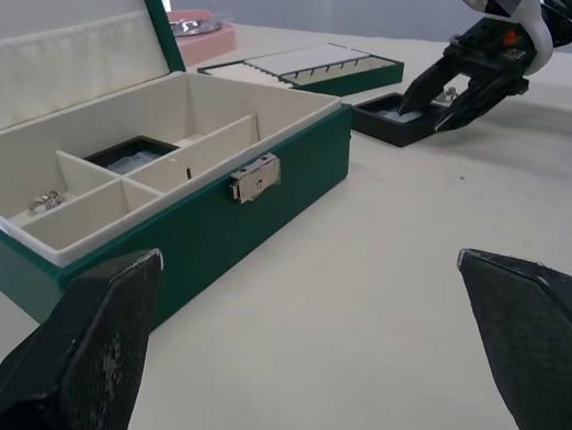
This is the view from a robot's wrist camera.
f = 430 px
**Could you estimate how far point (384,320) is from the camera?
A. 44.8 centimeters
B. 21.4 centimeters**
B

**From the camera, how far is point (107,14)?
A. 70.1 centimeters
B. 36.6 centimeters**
B

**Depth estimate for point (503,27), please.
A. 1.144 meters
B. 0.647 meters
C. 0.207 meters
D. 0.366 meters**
D

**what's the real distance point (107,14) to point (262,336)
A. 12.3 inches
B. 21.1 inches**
A

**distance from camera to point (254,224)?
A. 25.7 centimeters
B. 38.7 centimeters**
A

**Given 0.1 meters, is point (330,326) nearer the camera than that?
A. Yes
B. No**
B

